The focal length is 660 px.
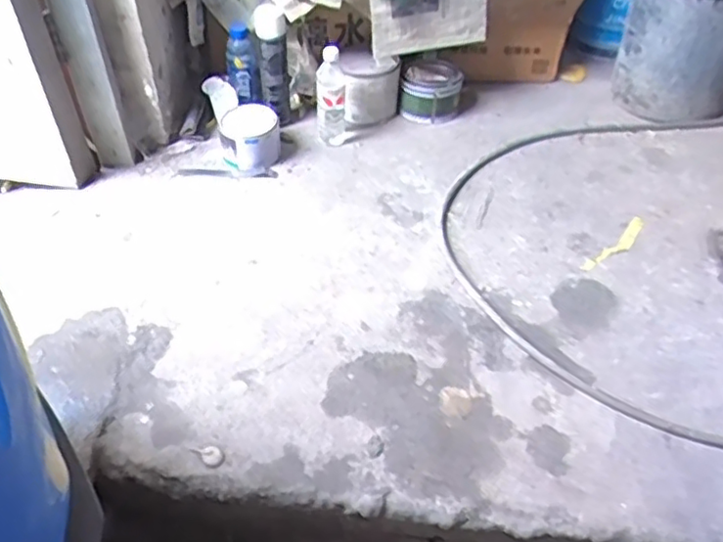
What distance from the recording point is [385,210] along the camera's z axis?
138.0cm

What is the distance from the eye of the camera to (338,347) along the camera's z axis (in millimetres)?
1115

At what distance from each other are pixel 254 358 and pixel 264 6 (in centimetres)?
78.3

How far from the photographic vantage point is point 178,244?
1294 mm

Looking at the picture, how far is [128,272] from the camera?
1.242 metres

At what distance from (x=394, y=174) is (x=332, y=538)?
80.0 centimetres

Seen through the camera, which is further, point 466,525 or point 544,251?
point 544,251

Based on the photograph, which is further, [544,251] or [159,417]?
[544,251]

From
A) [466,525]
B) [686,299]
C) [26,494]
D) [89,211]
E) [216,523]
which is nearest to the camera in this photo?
[26,494]

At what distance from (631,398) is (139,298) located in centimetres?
85.3

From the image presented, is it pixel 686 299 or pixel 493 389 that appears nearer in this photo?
pixel 493 389

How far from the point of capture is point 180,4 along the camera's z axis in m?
1.494

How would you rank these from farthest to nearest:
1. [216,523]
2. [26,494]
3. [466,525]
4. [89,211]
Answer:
[89,211]
[216,523]
[466,525]
[26,494]

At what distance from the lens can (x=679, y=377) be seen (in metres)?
1.093

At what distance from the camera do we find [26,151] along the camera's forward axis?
1409mm

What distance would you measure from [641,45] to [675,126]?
23.1 centimetres

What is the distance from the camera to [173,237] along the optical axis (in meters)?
1.316

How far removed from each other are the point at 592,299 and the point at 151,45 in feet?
3.433

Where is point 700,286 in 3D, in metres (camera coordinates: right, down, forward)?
(0.651, 0.029, 1.301)

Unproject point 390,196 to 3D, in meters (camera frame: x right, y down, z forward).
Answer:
(0.063, -0.162, 1.425)

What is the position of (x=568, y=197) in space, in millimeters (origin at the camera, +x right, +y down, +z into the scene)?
(442, -158, 1432)

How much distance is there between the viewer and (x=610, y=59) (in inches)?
71.58

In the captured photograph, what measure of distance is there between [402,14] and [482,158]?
36.3 centimetres
